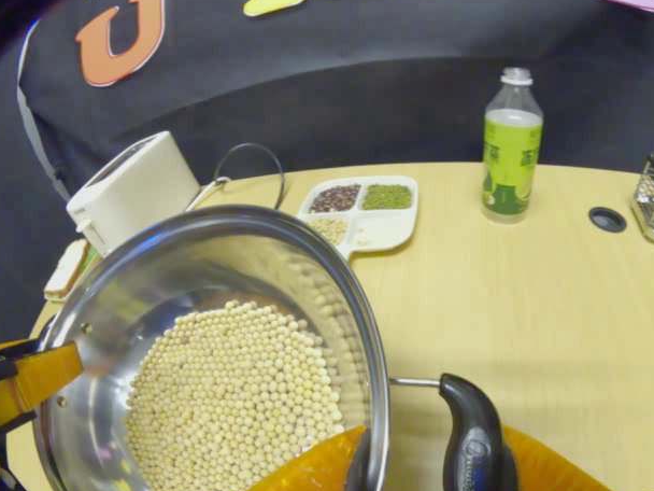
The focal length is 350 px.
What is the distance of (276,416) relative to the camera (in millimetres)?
187

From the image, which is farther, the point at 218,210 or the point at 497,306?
the point at 497,306

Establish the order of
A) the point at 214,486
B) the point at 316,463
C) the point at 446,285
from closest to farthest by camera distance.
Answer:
1. the point at 316,463
2. the point at 214,486
3. the point at 446,285

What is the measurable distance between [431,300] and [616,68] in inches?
23.87

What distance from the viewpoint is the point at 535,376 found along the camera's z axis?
238 mm

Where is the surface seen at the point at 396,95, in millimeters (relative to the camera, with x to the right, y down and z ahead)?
(105, -314, 567)

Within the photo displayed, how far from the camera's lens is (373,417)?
11.1 centimetres

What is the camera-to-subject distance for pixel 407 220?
1.393 ft

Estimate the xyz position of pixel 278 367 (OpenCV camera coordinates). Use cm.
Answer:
(-3.5, 8.7, 21.0)

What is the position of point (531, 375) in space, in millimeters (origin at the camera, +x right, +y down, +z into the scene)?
(176, 128, 240)

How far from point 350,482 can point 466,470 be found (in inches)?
1.56

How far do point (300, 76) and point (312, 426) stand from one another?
2.015 feet

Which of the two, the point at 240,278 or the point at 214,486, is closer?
the point at 214,486

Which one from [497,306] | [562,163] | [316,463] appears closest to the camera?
[316,463]

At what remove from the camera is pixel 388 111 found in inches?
23.34

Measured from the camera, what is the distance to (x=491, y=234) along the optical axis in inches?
15.33

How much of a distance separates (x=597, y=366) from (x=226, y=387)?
316 mm

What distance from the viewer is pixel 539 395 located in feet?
0.73

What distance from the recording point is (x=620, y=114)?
1.473 ft

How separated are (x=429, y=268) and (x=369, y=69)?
42.6 cm

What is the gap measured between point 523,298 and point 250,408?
0.932 feet

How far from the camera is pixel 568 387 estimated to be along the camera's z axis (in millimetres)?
218

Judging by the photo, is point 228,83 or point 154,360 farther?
point 228,83
